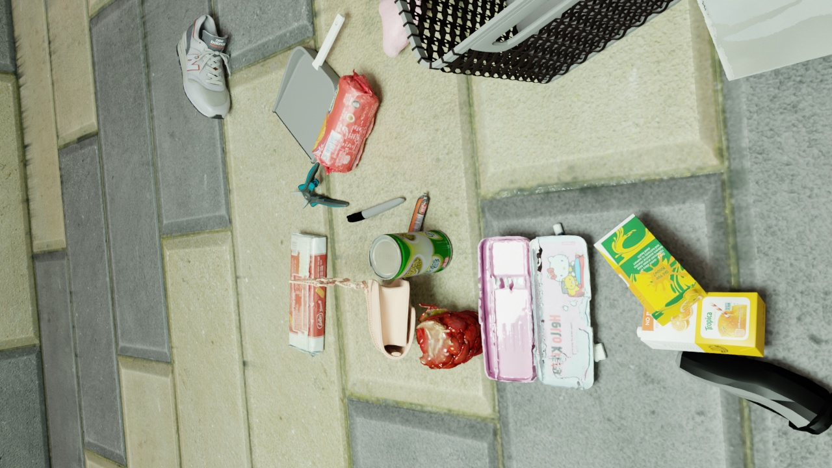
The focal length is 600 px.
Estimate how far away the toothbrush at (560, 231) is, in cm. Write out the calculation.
Opposite edges: (557, 222), (602, 360)
Physical span across the view ≈ 19.0 cm
Span in the image = √((602 − 557)² + (360 − 222)²) = 145 px
Distance = focal length × physical span / span in the image = 600 × 19.0 / 145 = 78.6 cm
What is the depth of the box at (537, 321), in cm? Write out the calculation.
Opposite edges: (547, 236), (548, 385)
Physical span across the view ≈ 20.0 cm
Span in the image = √((548 − 547)² + (385 − 236)²) = 149 px
Distance = focal length × physical span / span in the image = 600 × 20.0 / 149 = 80.5 cm
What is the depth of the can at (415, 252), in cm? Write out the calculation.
Opposite edges: (368, 258), (452, 248)
Physical span across the view ≈ 12.7 cm
Span in the image = √((452 − 368)² + (258 − 248)²) = 85 px
Distance = focal length × physical span / span in the image = 600 × 12.7 / 85 = 89.6 cm
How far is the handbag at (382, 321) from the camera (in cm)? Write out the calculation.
Opposite edges: (295, 276), (403, 357)
Physical span across the view ≈ 20.9 cm
Span in the image = √((403 − 295)² + (357 − 276)²) = 135 px
Distance = focal length × physical span / span in the image = 600 × 20.9 / 135 = 92.9 cm
